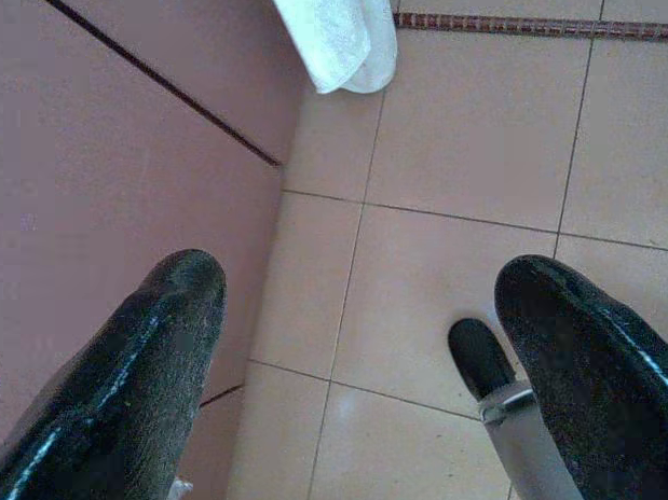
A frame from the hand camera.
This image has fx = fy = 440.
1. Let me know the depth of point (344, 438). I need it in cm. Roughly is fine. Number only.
70
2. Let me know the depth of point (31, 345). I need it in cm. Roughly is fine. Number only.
40
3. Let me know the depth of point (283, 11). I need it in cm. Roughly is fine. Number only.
49
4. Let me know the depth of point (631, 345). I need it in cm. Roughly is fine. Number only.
6
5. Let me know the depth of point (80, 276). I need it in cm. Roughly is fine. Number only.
43
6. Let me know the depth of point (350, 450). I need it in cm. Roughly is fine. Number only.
70
